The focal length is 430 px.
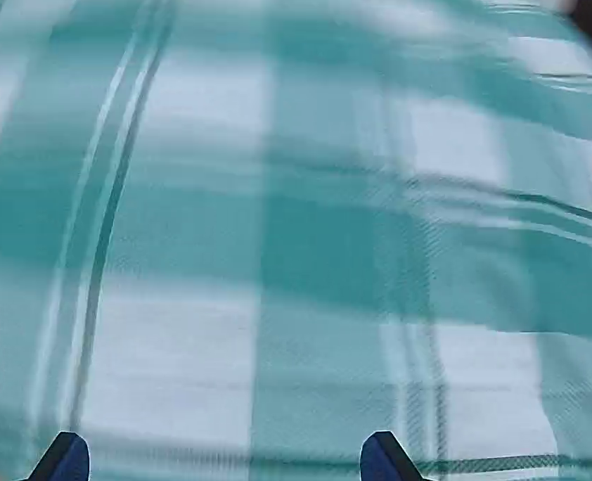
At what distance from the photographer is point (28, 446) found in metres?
0.152

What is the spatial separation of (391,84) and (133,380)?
0.896 feet

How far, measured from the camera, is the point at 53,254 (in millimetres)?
201

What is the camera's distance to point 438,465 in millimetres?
182

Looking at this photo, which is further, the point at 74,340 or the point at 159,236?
the point at 159,236

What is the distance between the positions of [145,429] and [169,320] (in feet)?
0.173

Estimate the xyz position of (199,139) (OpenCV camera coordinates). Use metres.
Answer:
(-0.056, -0.062, 0.254)

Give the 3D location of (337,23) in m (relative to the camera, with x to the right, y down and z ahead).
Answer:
(0.043, -0.192, 0.348)

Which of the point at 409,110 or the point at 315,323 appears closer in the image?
the point at 315,323

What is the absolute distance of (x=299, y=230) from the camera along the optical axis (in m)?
0.234

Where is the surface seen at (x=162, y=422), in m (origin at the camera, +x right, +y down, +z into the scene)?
(-0.058, 0.079, 0.171)

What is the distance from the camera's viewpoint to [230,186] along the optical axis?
24.0cm

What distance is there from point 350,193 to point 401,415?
12.8 centimetres

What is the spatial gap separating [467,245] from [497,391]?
89 mm

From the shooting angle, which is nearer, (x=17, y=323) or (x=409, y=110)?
(x=17, y=323)

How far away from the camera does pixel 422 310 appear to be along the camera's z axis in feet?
0.739

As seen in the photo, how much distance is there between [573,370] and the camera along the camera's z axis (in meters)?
0.223

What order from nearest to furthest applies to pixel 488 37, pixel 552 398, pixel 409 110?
pixel 552 398 < pixel 409 110 < pixel 488 37

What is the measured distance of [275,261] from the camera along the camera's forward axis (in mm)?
222

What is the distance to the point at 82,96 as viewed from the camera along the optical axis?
0.851 feet

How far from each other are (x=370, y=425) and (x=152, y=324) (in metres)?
0.114

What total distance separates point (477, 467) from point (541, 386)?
6.7 cm

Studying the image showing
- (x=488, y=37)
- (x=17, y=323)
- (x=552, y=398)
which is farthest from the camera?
(x=488, y=37)
